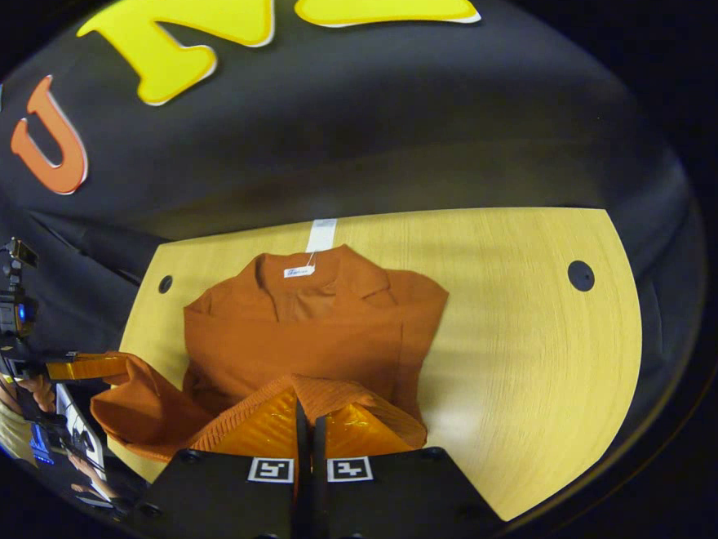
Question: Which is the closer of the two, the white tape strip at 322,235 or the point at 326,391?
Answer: point at 326,391

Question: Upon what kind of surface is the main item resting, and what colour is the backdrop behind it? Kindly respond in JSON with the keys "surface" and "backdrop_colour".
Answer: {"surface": "light wood-grain tabletop", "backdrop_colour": "black"}

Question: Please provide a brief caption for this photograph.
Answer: Robotic grippers handling a rust-coloured garment

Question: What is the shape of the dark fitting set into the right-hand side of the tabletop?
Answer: The dark fitting is round.

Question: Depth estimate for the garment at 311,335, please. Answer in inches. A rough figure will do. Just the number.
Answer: 14

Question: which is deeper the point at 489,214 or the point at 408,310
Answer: point at 489,214

